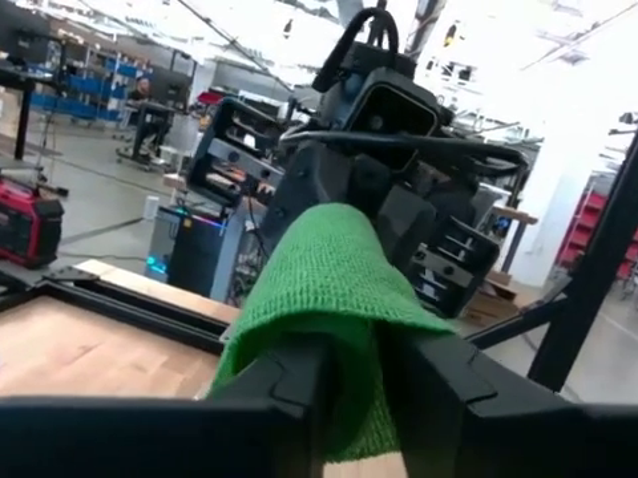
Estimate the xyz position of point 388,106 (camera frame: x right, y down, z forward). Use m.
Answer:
(0.040, -0.076, 0.249)

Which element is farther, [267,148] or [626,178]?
[626,178]

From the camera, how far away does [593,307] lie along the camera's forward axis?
1.772 ft

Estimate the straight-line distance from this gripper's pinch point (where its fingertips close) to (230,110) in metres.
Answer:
0.17

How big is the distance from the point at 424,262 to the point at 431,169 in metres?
0.06

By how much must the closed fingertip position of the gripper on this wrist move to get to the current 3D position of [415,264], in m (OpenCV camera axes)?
(0.049, -0.004, 0.149)

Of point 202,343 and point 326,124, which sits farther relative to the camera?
point 202,343

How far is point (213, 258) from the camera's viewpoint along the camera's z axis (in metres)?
2.36

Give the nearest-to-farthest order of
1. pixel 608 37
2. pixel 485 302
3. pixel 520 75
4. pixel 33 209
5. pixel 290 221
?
pixel 290 221
pixel 33 209
pixel 485 302
pixel 608 37
pixel 520 75

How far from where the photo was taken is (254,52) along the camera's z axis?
467.5cm

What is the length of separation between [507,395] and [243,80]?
5.10m

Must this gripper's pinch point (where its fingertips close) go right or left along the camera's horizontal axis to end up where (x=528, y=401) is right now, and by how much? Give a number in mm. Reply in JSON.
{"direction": "right", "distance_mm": 20}

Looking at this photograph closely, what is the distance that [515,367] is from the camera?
2955mm

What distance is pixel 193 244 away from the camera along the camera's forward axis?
239.2cm

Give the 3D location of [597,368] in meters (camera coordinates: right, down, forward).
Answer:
(2.127, 0.992, 3.297)

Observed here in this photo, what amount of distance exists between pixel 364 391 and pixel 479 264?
0.19m

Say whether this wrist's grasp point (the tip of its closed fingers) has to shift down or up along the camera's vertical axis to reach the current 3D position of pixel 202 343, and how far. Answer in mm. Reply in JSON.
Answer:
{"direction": "down", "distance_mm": 134}

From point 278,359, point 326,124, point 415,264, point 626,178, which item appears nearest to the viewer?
point 278,359

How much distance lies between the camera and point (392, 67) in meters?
0.28

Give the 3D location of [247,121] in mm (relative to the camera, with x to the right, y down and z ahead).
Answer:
(-40, -65, 239)

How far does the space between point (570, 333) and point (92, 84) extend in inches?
200.80

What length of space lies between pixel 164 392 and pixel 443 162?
433 millimetres

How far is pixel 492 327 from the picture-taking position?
0.58 meters

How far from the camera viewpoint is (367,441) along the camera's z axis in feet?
0.29

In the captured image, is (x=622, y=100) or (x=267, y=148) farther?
(x=622, y=100)

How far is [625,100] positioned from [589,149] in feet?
1.77

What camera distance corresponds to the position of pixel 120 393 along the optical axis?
0.49 m
